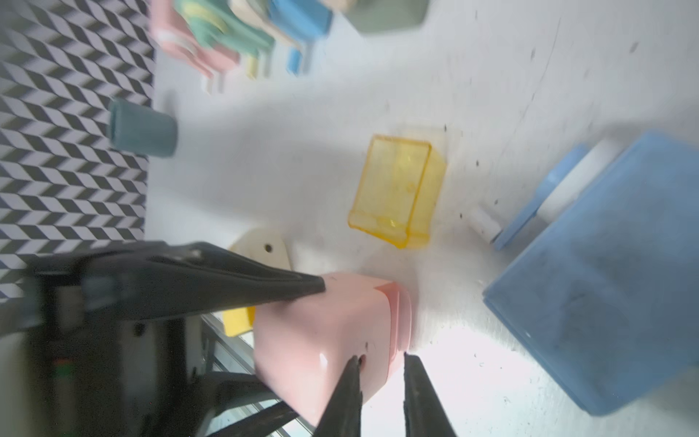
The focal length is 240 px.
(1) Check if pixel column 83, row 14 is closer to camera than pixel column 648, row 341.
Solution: no
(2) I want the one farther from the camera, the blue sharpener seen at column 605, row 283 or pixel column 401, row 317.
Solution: pixel column 401, row 317
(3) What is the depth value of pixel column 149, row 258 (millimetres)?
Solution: around 97 millimetres
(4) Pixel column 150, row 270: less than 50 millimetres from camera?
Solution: no
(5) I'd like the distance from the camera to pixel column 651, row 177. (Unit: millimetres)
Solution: around 77 millimetres
